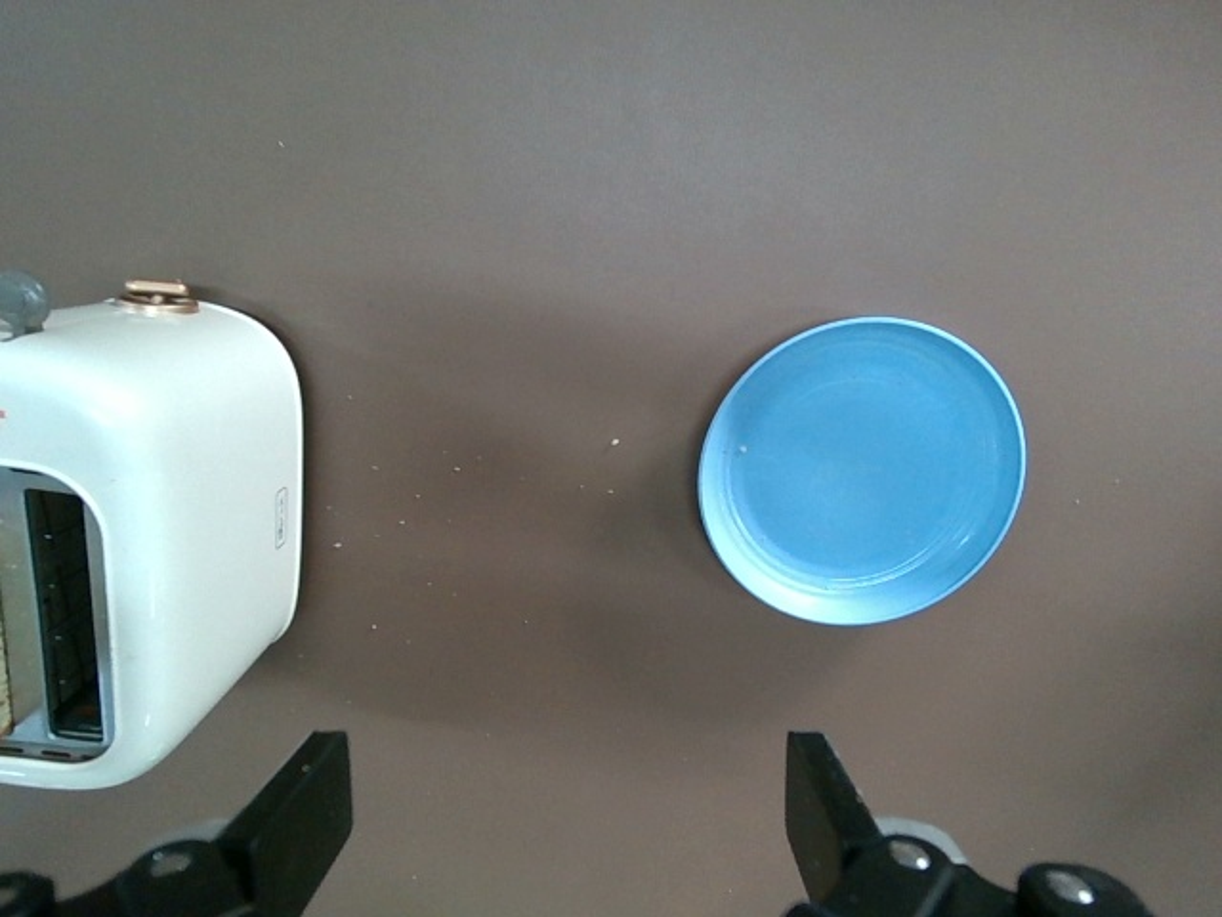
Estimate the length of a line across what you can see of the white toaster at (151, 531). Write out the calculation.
Actual span ≈ 24.8 cm
Edge pixels: (151, 283), (151, 765)
Span in the image = 765 - 283 = 482 px
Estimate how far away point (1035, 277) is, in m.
0.438
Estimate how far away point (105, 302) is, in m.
0.407
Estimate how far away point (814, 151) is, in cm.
41.8
